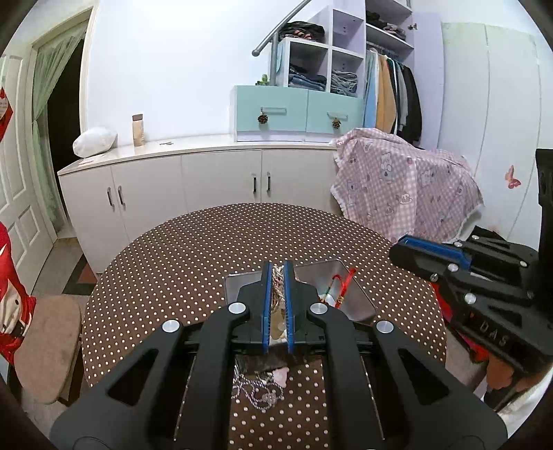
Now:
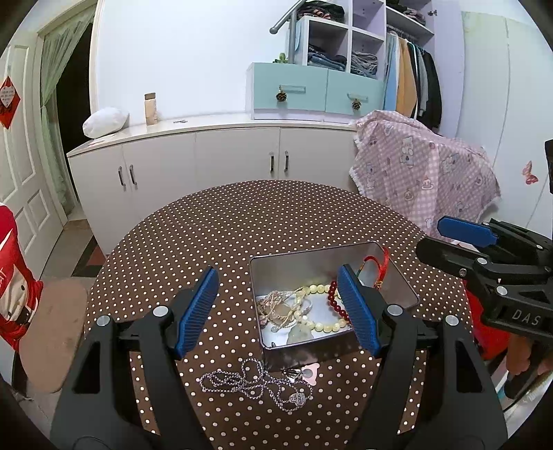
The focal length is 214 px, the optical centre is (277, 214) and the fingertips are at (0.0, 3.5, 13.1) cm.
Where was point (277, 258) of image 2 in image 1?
[249, 276]
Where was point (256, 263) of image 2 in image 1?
[230, 281]
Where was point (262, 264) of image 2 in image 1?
[235, 281]
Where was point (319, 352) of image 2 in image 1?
[289, 358]
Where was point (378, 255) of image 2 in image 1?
[342, 274]
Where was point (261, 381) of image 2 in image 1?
[237, 382]
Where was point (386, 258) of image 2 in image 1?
[349, 276]
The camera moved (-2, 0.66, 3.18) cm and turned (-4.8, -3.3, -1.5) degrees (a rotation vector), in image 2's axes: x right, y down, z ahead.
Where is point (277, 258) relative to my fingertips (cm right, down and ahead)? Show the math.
In image 1: (249, 276)
Lens distortion: too large to triangulate
Estimated depth ≈ 20.0 cm
Right of the camera = (x − centre x) × depth ÷ focal length = (277 − 277) × 20.0 ÷ 214 = 0.0 cm
Down from the camera = (y − centre y) × depth ÷ focal length = (258 − 214) × 20.0 ÷ 214 = 4.1 cm
Offset = (right, down, depth) − fingertips = (0.0, 4.1, 20.0) − (0.0, 3.5, 13.1) = (0.0, 0.6, 6.9) cm
Between the fingers? no
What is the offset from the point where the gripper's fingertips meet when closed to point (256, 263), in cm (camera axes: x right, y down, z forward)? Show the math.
In image 1: (230, 281)
Lens distortion: too large to triangulate
Estimated depth ≈ 19.6 cm
Right of the camera = (x − centre x) × depth ÷ focal length = (256 − 277) × 19.6 ÷ 214 = -1.9 cm
Down from the camera = (y − centre y) × depth ÷ focal length = (263 − 214) × 19.6 ÷ 214 = 4.5 cm
Offset = (right, down, depth) − fingertips = (-1.9, 4.5, 19.6) − (0.0, 3.5, 13.1) = (-1.9, 1.0, 6.5) cm
Between the fingers? no
